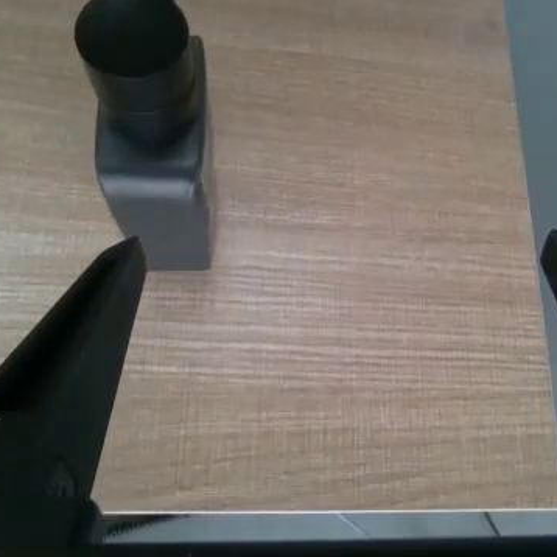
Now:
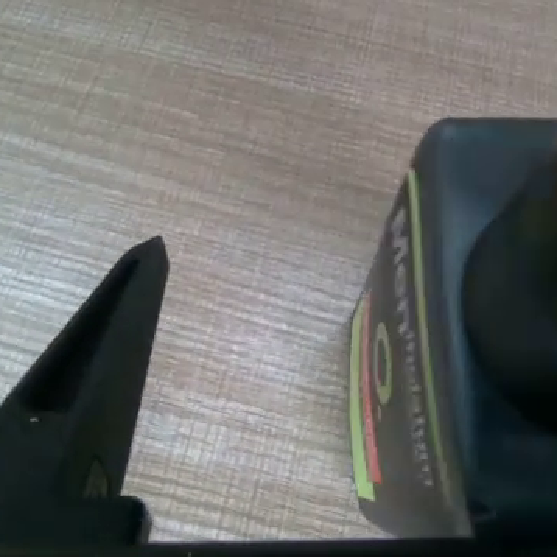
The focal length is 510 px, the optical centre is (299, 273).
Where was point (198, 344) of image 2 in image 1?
[50, 193]
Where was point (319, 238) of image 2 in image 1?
hidden
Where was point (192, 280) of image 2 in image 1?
[41, 158]
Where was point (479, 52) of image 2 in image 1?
out of view
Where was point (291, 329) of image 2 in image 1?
hidden
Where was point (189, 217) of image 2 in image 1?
[32, 121]
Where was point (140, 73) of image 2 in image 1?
out of view
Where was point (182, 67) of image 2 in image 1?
[12, 27]
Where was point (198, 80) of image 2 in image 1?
[24, 34]
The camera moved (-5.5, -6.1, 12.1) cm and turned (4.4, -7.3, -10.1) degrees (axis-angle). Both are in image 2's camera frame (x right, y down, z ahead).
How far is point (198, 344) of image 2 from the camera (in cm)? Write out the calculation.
In image 1: (50, 193)
Lens distortion: small
Corrected for the turn = (50, 193) rotated by (-4.4, 7.3, 10.1) degrees = (141, 201)
Shift in y = 201 - 344 = -143 px
Pixels from centre = 201 - 273 = -72 px
Depth = (focal length * move down - pixels from centre * move ahead) / shift = (510 * (-6.1) - (-72) * 12.1) / (-143) = (-3111 - (-871.2)) / (-143) = -2239.8 / (-143) = 15.7 cm
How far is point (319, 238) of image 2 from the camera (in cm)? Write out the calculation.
In image 1: hidden, so can't triangulate
Estimated depth: about 17.2 cm
